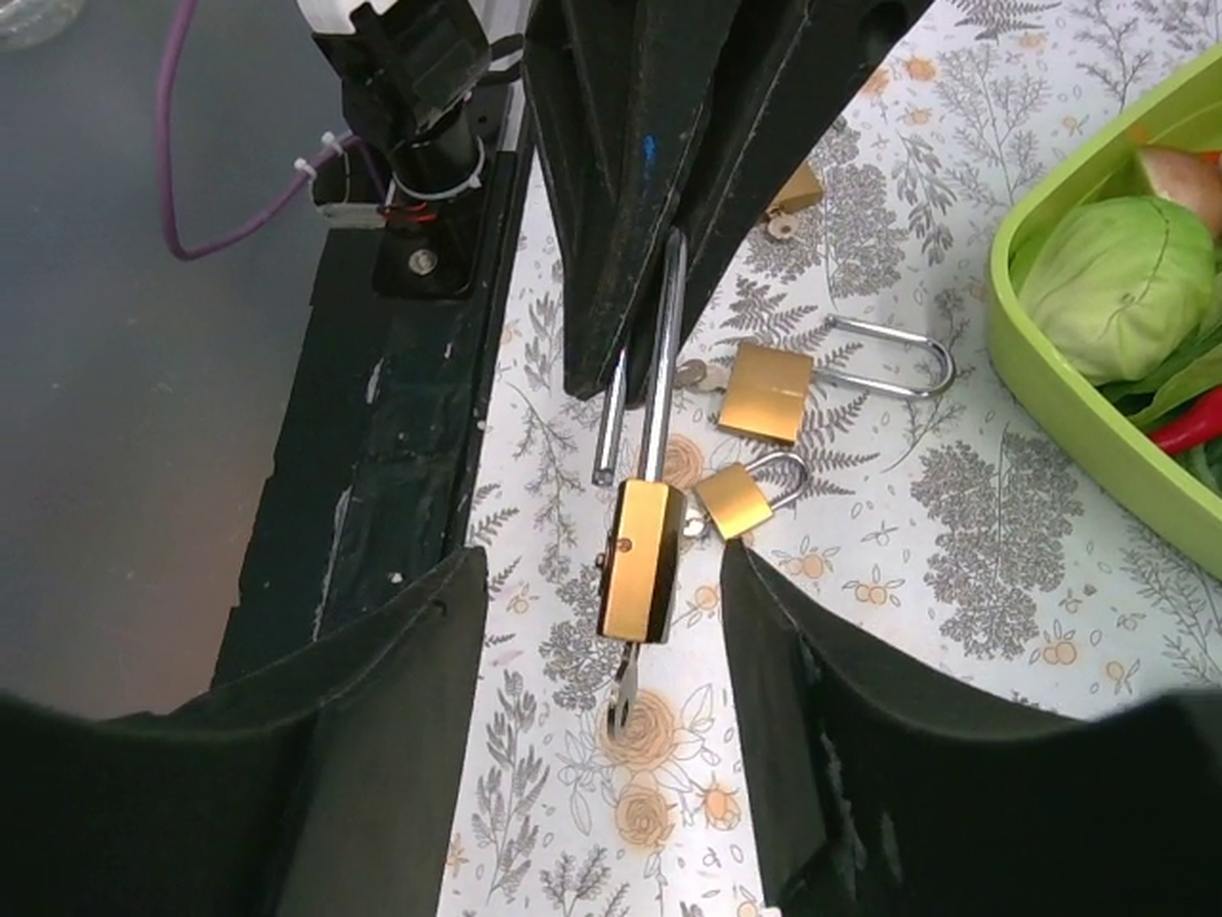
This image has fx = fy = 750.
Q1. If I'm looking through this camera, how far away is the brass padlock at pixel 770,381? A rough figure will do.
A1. 43 centimetres

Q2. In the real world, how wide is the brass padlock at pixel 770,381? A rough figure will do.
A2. 4 centimetres

